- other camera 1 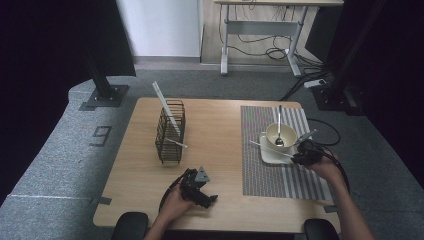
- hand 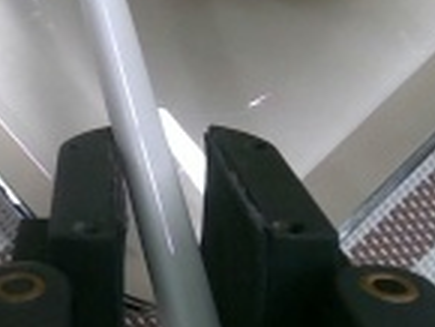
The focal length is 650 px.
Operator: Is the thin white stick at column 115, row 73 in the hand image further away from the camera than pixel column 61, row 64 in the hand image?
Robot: No
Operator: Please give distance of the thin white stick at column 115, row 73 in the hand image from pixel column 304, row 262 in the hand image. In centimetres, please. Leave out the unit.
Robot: 3.6
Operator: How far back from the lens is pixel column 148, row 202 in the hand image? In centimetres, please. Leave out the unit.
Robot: 8.8
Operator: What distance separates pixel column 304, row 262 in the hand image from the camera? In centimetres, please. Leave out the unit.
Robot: 7.6
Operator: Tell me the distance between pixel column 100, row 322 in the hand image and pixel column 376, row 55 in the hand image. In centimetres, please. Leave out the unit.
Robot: 9.3
